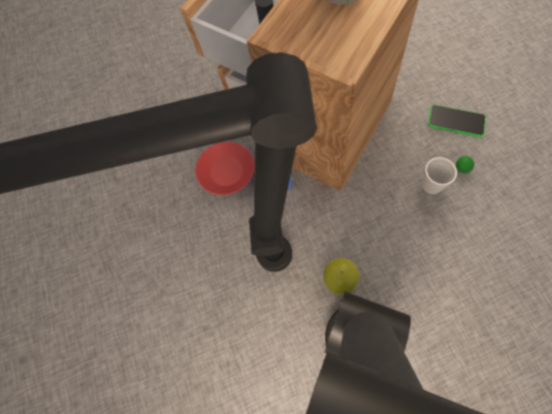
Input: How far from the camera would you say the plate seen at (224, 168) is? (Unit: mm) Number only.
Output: 994
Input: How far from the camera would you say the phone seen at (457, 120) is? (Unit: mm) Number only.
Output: 967
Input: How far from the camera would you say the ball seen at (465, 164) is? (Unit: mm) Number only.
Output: 889
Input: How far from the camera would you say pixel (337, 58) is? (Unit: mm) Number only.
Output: 592
